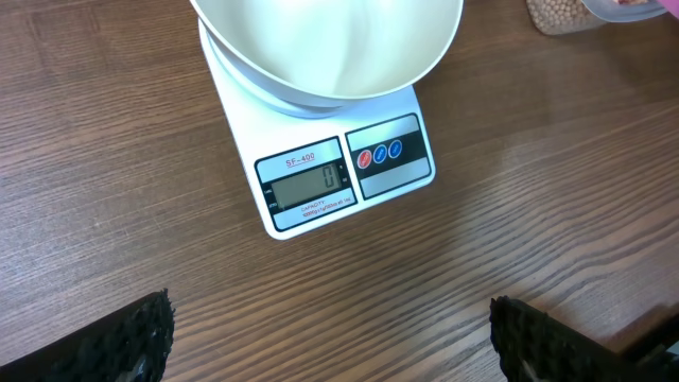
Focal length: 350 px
> Is the display rightward of where the gripper currently is? True or false?
false
> Robot self-check: advance 0.38 m in gripper direction; still short of the white scale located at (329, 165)? True or false?
false
> Robot, how far forward along the gripper's axis is the display from your fingertips? A rough figure will do. Answer in a sentence.
To be level with the display, the gripper must still advance 0.16 m.
